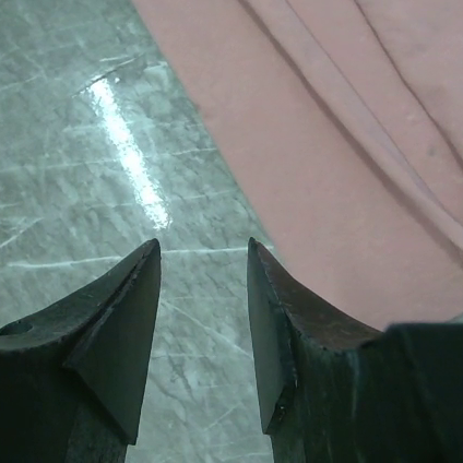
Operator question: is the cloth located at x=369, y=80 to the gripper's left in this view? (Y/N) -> N.
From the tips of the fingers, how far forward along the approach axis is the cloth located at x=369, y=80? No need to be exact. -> I'd say 17 cm.
